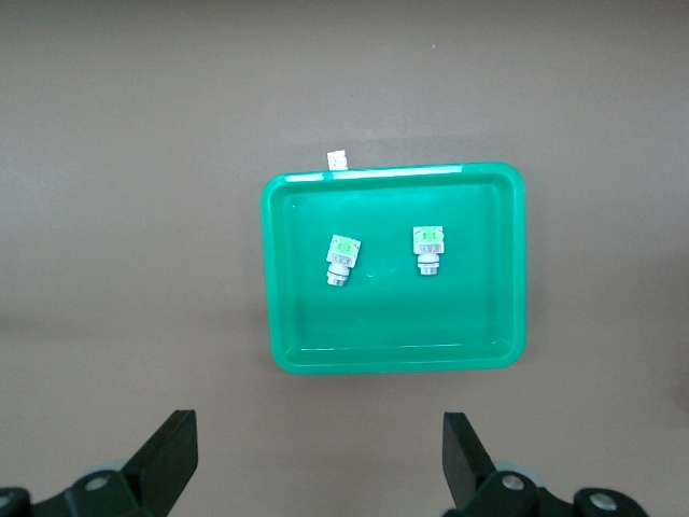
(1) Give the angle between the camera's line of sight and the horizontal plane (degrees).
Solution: 82
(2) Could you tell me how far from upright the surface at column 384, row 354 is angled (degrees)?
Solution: 27
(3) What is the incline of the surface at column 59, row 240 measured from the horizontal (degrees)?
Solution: 0
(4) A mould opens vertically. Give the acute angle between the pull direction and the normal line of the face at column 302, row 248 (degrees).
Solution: 1
